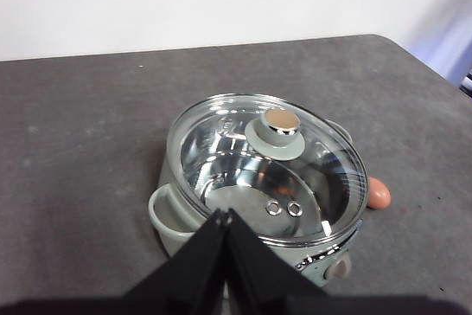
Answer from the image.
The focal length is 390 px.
How far forward must the end effector still travel before its fingertips come level with the lid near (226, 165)?
=> Roughly 0.390 m.
L/R offset to the lid from the tips?
=> Something like 0.004 m right.
